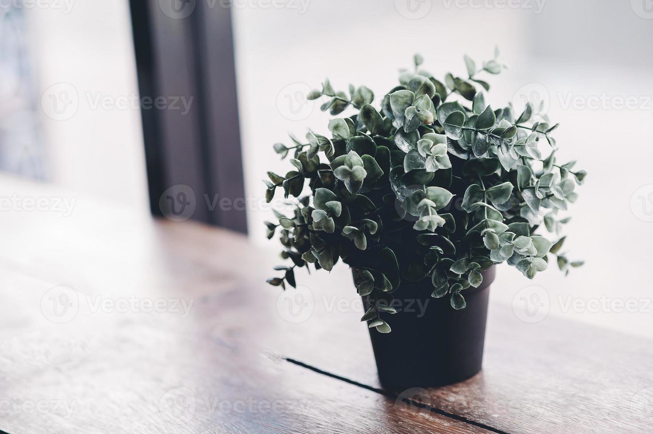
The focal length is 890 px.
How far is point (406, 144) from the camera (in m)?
0.622
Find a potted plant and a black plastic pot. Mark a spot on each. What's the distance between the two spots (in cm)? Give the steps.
Potted plant: at (424, 212), depth ~ 60.1 cm
Black plastic pot: at (432, 337), depth ~ 67.4 cm
Difference across the image ~ 9.5 cm
Depth difference = 67.4 - 60.1 = 7.3 cm
Total distance = sqrt(difference across the image**2 + depth difference**2) = sqrt(9.5**2 + 7.3**2) = 12.0 cm
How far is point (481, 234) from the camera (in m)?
0.620
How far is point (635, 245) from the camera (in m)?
0.969
